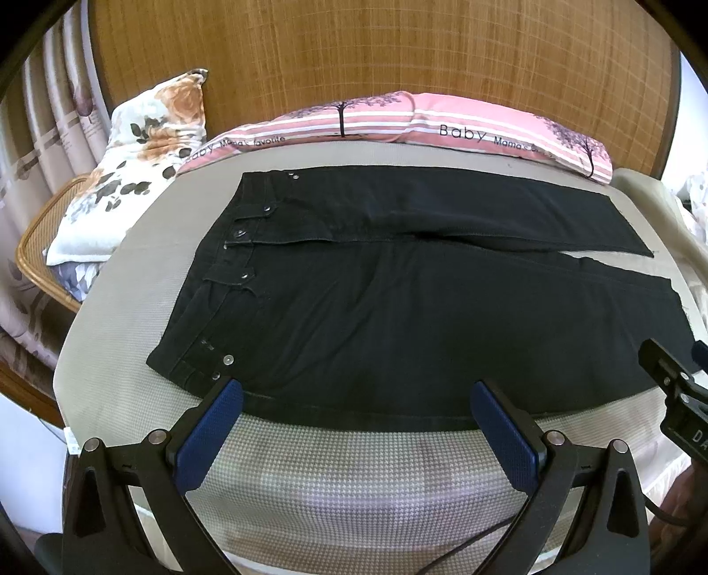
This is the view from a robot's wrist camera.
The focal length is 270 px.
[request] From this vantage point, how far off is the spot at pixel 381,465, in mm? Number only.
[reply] 160
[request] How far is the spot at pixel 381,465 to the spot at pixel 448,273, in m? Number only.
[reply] 0.190
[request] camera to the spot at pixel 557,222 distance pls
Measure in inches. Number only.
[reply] 12.6
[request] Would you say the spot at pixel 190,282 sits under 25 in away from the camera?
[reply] Yep
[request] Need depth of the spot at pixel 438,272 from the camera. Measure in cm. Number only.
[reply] 26.4
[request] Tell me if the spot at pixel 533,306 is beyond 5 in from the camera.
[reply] Yep
